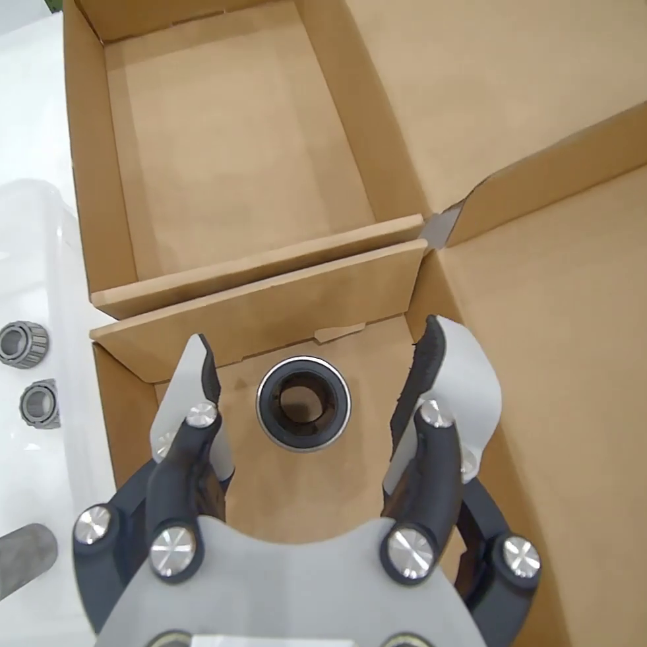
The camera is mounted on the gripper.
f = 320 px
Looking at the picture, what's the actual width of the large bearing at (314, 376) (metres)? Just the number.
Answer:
0.050
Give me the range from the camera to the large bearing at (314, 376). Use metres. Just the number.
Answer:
0.175
